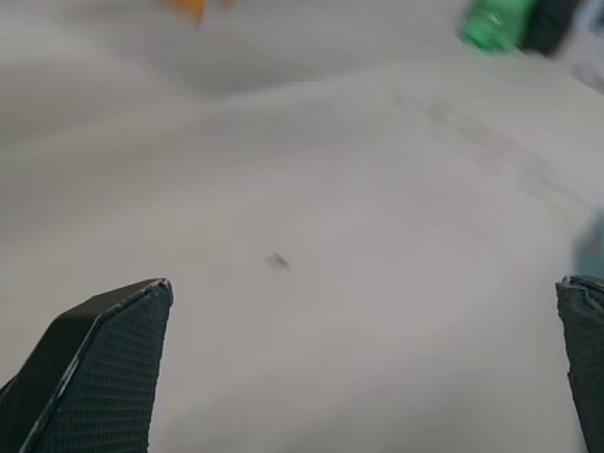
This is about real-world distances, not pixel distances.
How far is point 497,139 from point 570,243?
0.372 feet

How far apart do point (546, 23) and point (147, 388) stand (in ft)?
1.872

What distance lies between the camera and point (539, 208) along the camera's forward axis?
34.6cm

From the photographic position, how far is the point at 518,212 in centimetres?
33.8

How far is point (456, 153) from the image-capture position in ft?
1.251

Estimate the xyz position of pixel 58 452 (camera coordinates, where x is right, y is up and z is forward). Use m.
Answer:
(-0.027, -0.025, 0.061)

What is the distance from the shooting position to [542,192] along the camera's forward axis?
360 mm

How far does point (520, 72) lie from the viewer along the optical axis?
20.73 inches

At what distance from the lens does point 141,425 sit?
86mm

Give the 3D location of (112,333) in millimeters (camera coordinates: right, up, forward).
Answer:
(-26, -15, 76)

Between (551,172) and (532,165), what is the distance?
13 millimetres

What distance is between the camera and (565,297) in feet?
0.317

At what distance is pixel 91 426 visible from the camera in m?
0.068

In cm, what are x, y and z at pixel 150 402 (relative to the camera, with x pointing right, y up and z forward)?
(-2.5, -2.9, 9.1)

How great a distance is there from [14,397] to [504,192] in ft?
1.097

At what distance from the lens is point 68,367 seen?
0.067 metres

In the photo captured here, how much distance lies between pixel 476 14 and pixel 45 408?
0.569m
